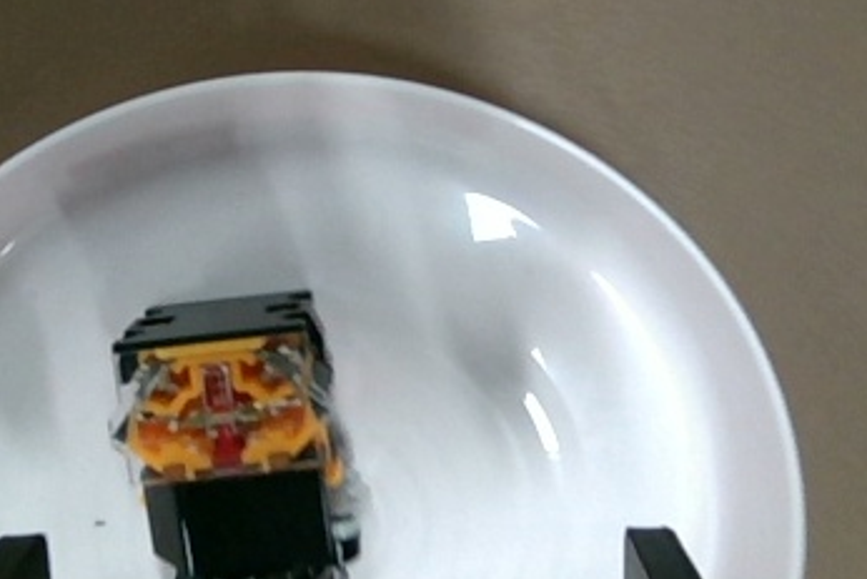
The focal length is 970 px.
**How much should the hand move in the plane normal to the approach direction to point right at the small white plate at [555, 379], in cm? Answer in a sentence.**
In the end effector's frame, pointing the fingers straight at the small white plate at [555, 379] calls for a shift of 4.1 centimetres right and 2.0 centimetres up.

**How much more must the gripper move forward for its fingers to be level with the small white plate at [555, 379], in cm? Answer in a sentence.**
For the fingertips to be even with the small white plate at [555, 379], the arm must advance 2.8 centimetres.

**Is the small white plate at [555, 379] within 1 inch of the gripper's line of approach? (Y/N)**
N

